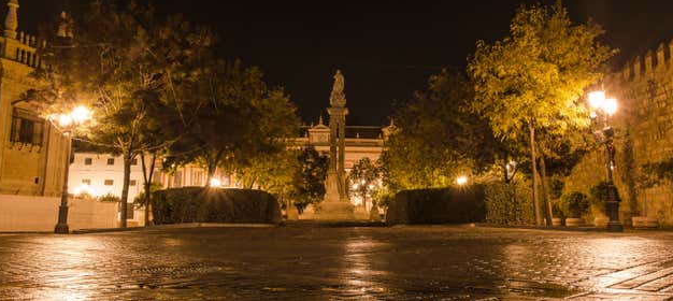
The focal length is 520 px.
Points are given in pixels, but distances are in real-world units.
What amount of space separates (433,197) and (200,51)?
13.4 m

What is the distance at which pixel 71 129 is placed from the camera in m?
19.1

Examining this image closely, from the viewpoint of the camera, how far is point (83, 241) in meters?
12.8

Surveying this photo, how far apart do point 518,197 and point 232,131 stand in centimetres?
1522

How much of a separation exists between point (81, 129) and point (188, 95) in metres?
4.80

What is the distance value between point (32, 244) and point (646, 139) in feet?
90.0

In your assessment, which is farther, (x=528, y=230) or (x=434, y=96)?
(x=434, y=96)

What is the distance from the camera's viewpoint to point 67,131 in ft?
62.7

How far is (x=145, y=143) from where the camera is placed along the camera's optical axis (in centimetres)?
2452

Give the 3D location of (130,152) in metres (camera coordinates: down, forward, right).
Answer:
(0.07, 23.03, -9.17)

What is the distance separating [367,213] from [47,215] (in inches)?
1734

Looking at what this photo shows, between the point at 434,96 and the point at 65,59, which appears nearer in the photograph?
the point at 65,59

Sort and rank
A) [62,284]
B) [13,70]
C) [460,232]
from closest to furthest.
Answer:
[62,284] < [460,232] < [13,70]

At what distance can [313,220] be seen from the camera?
129ft

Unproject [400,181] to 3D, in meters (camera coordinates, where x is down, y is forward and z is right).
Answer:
(2.50, 42.18, 5.22)

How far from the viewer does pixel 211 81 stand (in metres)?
25.4

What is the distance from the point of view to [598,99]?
59.8ft

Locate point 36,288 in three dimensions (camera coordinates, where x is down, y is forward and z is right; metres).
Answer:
(1.24, 4.65, -2.70)

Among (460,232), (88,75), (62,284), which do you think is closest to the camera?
(62,284)

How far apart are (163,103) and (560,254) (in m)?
19.3

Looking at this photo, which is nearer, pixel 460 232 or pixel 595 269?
pixel 595 269

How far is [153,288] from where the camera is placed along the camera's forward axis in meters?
4.70

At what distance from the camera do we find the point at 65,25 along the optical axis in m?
22.1
